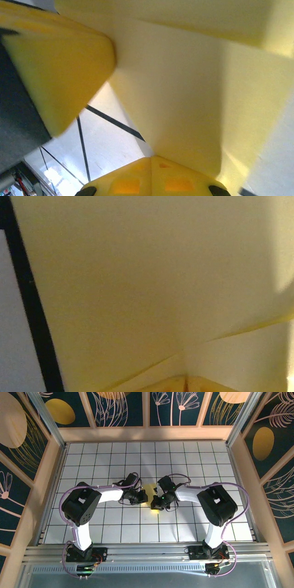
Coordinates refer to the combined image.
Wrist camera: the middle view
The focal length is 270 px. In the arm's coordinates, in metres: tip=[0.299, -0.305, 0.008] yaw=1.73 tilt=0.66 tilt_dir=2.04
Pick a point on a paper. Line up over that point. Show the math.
Paper: pixel (160, 242)
Going straight down, the gripper lands at: (183, 387)
Gap right in the image ≈ -0.009 m
Gap up in the image ≈ 0.051 m
Image right, in the arm's axes = (cos(yaw), sin(yaw)) = (cos(1.73), sin(1.73)) = (-0.159, 0.987)
Image up, in the arm's axes = (-sin(yaw), cos(yaw)) = (-0.987, -0.159)
Move = gap right · image right + gap up · image up = -0.009 · (-0.159, 0.987) + 0.051 · (-0.987, -0.159) = (-0.049, -0.017) m
New position = tip + move = (0.299, -0.305) + (-0.049, -0.017) = (0.250, -0.322) m
Distance to move = √((-0.049)² + (-0.017)²) = 0.052 m
Lined up to begin with (within 0.02 m)? 0.052 ≥ 0.02, so no
